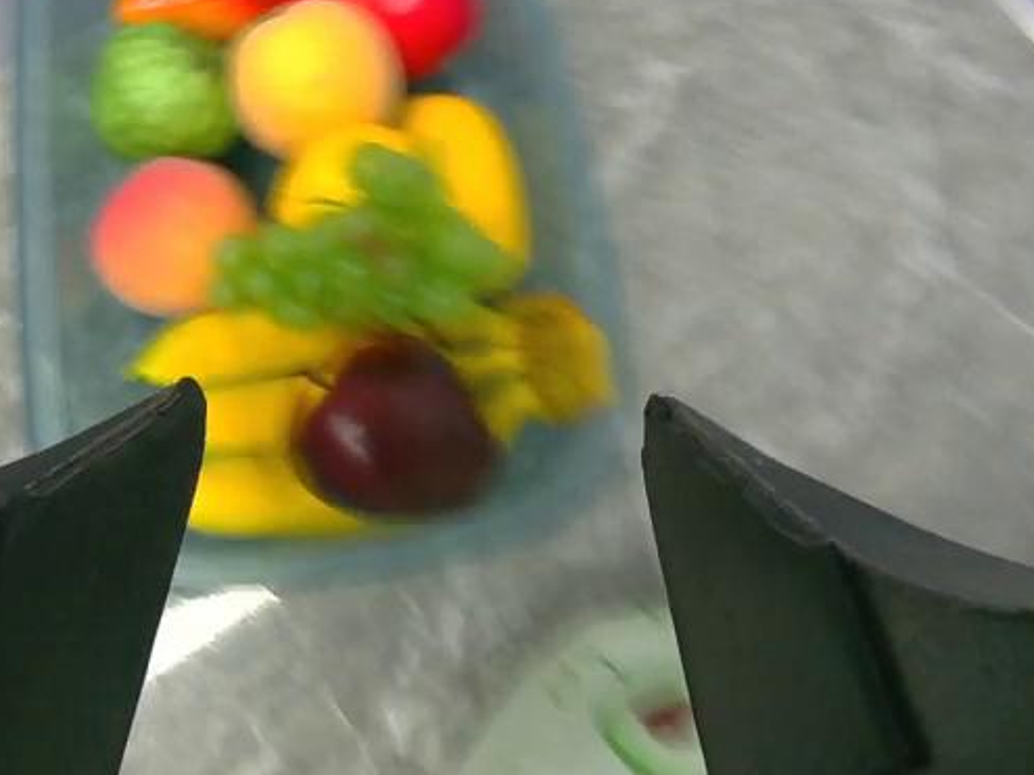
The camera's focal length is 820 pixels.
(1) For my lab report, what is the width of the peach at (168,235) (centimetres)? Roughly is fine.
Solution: Best guess: 6 centimetres.
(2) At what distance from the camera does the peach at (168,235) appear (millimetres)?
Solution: 353 millimetres, roughly.
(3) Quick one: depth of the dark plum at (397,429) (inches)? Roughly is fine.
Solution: Depth: 12 inches.
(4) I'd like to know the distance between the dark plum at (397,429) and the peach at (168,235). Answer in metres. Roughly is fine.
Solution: 0.14 metres
